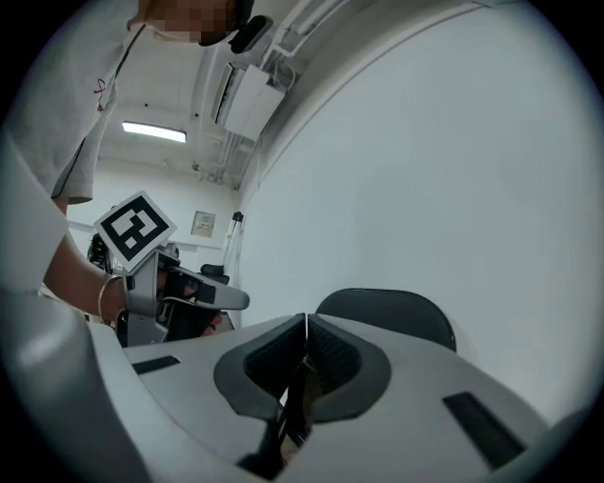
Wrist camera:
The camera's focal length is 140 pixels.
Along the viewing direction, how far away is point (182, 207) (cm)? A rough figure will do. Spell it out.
Two hundred fifty-seven centimetres

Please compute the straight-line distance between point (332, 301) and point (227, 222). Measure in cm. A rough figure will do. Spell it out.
Three hundred nineteen centimetres

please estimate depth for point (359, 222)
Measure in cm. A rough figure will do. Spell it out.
Forty-seven centimetres

